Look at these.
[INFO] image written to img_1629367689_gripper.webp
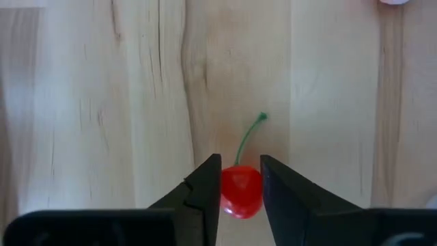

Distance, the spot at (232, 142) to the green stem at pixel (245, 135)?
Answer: 0.8 centimetres
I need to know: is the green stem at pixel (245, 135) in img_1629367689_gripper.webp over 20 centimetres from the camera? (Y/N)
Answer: N
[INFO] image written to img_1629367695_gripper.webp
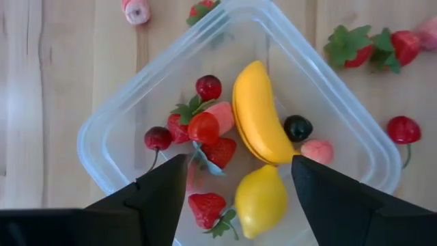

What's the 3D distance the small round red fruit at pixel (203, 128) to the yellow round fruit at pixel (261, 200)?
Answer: 7.3 centimetres
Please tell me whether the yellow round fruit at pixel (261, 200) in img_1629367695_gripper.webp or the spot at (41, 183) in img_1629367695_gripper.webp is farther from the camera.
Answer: The spot at (41, 183) in img_1629367695_gripper.webp
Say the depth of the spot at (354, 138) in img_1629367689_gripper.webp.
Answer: 11.7 centimetres
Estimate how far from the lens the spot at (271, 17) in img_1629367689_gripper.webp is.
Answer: 11.5 centimetres
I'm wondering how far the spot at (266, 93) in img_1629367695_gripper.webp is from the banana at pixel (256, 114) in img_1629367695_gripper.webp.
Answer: 2.0 centimetres
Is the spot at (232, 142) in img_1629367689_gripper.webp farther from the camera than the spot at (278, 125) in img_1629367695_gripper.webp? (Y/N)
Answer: N
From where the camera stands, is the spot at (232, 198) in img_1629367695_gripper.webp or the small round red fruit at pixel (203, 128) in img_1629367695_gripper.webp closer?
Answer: The small round red fruit at pixel (203, 128) in img_1629367695_gripper.webp
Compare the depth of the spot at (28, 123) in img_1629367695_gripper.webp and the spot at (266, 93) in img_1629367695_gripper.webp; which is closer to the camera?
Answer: The spot at (266, 93) in img_1629367695_gripper.webp
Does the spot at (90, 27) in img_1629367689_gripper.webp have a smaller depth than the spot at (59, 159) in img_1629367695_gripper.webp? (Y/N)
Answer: Y
